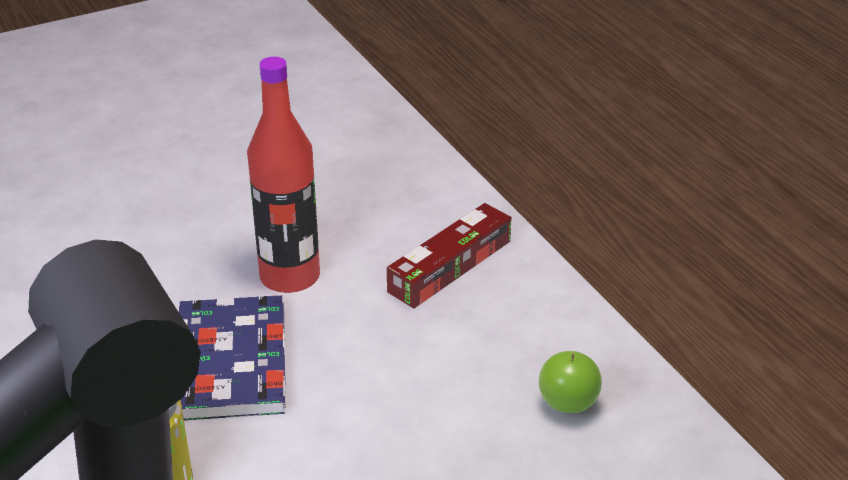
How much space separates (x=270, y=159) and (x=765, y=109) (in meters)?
2.329

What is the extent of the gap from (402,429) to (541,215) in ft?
5.722

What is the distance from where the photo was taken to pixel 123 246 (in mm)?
856

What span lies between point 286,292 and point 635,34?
2.485 meters

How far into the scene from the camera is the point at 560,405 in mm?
1338

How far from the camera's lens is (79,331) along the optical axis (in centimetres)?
78.6

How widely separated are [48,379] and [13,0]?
11.231 ft

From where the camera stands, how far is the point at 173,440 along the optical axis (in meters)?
1.209

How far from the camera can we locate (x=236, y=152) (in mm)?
1771

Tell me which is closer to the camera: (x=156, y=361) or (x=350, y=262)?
(x=156, y=361)

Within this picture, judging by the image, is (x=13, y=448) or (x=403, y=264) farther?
(x=403, y=264)

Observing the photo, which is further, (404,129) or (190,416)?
(404,129)

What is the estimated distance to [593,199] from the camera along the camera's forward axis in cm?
309.6

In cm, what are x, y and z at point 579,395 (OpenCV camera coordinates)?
(16.7, 16.7, 132.9)

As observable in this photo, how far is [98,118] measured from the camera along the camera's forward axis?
1841 mm

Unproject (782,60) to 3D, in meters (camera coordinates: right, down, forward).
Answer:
(1.055, -0.528, 3.650)

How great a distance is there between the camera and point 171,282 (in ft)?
5.060
